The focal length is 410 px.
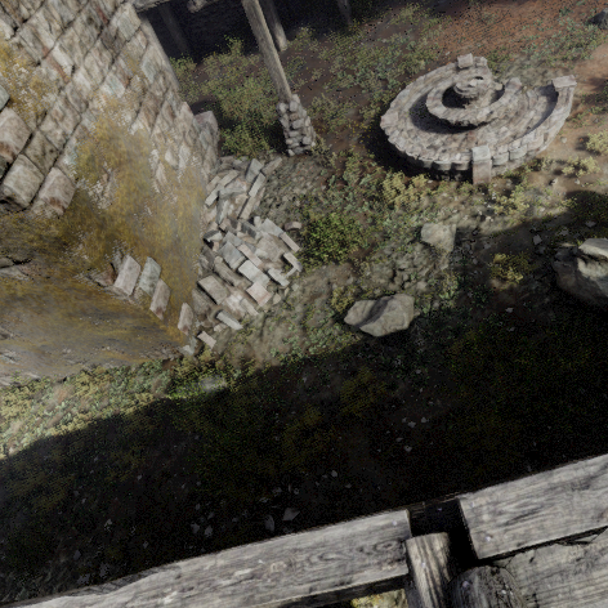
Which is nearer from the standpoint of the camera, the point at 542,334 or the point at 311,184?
the point at 542,334

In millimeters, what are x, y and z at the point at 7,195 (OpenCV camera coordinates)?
(-3903, -1401, 6050)

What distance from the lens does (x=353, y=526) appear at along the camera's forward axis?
8.83 ft

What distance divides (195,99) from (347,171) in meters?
8.07

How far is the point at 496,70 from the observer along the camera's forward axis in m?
10.8

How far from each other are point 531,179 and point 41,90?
8.78 metres

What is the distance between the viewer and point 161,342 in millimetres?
8864

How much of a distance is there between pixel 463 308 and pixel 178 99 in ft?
28.0

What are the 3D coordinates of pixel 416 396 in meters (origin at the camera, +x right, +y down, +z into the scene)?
(1.93, 1.58, 6.73)

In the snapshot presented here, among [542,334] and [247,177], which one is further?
[247,177]

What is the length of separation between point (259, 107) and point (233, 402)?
10298 mm

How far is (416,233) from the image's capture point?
870cm

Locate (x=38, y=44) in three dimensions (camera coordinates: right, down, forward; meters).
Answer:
(-3.97, -3.87, 7.05)

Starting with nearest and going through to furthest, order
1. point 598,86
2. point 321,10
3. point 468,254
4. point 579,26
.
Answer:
1. point 468,254
2. point 598,86
3. point 579,26
4. point 321,10

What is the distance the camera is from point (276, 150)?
12.5 meters

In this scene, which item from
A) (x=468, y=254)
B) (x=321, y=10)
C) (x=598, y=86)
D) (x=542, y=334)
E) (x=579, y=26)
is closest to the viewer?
(x=542, y=334)

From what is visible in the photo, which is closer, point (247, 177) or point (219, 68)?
point (247, 177)

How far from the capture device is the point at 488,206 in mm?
8298

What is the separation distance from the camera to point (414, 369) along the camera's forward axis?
7.05m

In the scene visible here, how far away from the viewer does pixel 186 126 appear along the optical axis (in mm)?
10934

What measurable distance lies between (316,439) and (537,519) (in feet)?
16.1

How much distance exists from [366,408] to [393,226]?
420 cm

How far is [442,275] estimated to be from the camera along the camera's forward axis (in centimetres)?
794
